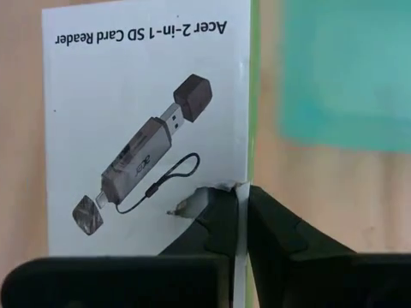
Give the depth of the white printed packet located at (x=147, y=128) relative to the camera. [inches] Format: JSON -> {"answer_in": 4.2}
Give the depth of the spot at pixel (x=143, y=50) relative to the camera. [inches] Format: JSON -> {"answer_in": 4.2}
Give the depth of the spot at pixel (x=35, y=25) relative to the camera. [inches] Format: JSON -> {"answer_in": 8.5}
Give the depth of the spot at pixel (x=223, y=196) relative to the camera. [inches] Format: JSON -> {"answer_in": 3.7}
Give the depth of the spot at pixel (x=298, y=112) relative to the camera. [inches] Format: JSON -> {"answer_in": 8.3}
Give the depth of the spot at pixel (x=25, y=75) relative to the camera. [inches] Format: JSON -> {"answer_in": 8.1}
